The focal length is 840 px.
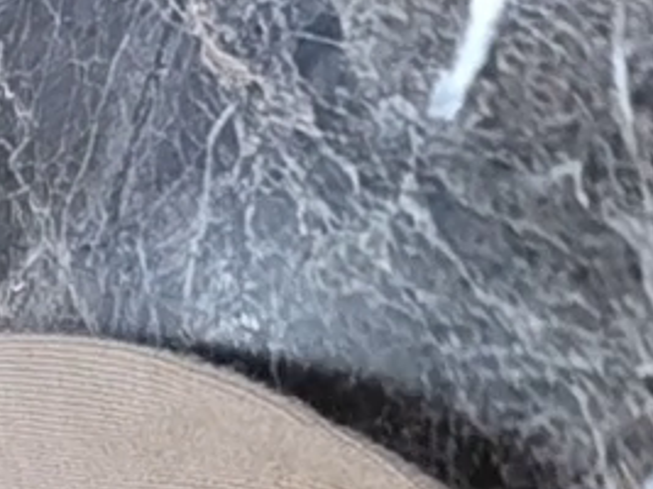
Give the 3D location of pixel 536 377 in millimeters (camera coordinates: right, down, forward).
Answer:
(25, 16, 98)

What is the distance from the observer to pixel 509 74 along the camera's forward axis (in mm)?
104

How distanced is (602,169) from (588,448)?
3.4 centimetres

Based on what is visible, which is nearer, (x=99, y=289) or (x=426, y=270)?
(x=426, y=270)

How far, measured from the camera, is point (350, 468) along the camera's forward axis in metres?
0.108

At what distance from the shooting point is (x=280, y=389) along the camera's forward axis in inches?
4.53

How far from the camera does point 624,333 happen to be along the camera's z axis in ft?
0.306

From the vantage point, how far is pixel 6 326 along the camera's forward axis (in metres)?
0.145

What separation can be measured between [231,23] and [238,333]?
0.048 meters

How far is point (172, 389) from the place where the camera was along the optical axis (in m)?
0.124

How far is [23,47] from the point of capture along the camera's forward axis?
0.505ft

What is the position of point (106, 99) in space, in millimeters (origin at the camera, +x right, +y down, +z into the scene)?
(-38, -24, 139)

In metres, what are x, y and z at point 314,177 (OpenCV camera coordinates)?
(-0.002, -0.009, 0.117)

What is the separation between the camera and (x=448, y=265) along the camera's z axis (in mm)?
105

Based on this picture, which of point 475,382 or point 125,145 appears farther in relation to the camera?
point 125,145

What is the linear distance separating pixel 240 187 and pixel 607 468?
6.5 cm

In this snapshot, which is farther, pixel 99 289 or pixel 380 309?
pixel 99 289

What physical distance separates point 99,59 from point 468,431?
9.0 centimetres

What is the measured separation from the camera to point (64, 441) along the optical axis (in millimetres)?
134

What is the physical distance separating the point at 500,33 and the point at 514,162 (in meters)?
0.018

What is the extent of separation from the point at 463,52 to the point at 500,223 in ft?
0.078
